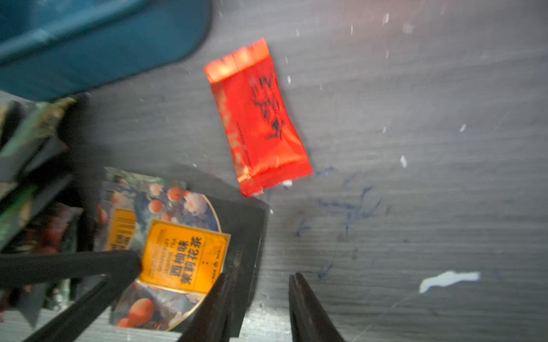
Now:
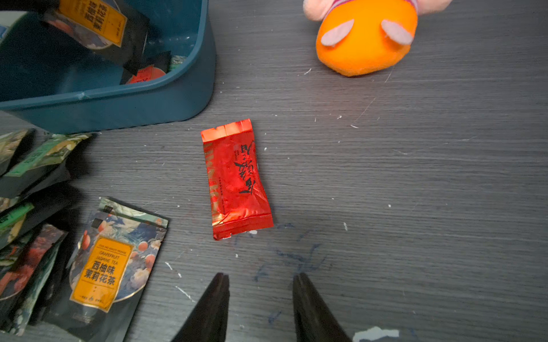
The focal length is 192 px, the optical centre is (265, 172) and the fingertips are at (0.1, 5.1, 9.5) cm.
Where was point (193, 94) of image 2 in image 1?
[185, 17]
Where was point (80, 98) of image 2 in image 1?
[44, 41]
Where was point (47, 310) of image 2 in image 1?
[82, 287]
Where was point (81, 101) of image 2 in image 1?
[49, 46]
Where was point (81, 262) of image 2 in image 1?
[102, 236]
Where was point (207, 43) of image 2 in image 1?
out of view
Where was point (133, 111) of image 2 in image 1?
[116, 53]
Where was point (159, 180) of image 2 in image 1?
[167, 139]
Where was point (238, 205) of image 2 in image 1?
[265, 153]
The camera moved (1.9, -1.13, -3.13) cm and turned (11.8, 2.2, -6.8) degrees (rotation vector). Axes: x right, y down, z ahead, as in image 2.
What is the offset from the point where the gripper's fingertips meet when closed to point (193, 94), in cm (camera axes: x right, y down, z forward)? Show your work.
Match in image 1: (185, 17)
Lens distortion: small
Corrected for the turn = (185, 17) rotated by (-11.8, -2.2, 6.8) degrees = (202, 65)
Disparity in y = 65 - 94 = -29 px
Pixels from centre = 65 - 172 = -107 px
Depth = (focal length × move down - pixels from centre × move ahead) / disparity = (192 × (-1.13) - (-107) × (-3.13)) / (-29) = (-216.96 - 334.91) / (-29) = -551.87 / (-29) = 19.0 cm
Right of the camera ≈ -7.1 cm
Down from the camera ≈ -7.1 cm
From the fingertips = (right, down, depth) - fingertips = (-7.1, -7.1, 19.0) - (0.1, 5.1, 9.5) = (-7.2, -12.2, 9.5) cm
Would the fingertips close on that exact spot? no
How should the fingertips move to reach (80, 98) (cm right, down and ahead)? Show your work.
Match in image 1: (44, 41)
Lens distortion: small
Corrected for the turn = (44, 41) rotated by (-11.8, -2.2, 6.8) degrees = (68, 66)
Disparity in y = 66 - 98 = -32 px
Pixels from centre = 66 - 172 = -106 px
Depth = (focal length × move down - pixels from centre × move ahead) / disparity = (192 × (-1.13) - (-106) × (-3.13)) / (-32) = (-216.96 - 331.78) / (-32) = -548.74 / (-32) = 17.1 cm
Right of the camera ≈ -16.5 cm
Down from the camera ≈ -6.2 cm
From the fingertips = (right, down, depth) - fingertips = (-16.5, -6.2, 17.1) - (0.1, 5.1, 9.5) = (-16.6, -11.3, 7.6) cm
Would the fingertips close on that exact spot? no
